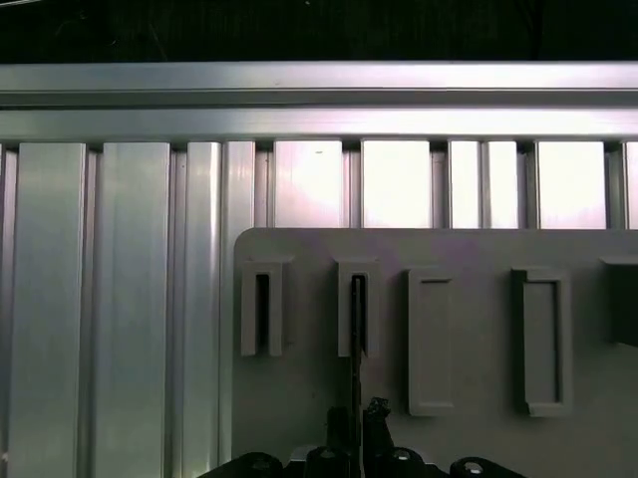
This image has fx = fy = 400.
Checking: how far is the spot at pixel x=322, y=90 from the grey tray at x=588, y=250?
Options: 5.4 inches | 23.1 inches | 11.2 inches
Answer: 5.4 inches
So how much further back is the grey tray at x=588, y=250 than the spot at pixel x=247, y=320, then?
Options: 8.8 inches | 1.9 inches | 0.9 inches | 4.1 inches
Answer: 0.9 inches
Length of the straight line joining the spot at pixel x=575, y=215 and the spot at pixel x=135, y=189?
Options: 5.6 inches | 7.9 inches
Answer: 7.9 inches
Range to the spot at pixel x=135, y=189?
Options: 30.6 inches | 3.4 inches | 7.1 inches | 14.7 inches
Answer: 7.1 inches
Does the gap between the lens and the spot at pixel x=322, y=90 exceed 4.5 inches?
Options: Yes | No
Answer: Yes
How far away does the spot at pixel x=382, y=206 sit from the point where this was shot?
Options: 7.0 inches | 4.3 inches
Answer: 7.0 inches
